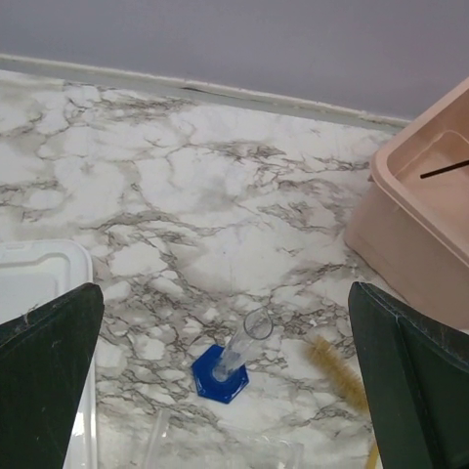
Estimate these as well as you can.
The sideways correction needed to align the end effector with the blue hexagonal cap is 20 millimeters to the left.
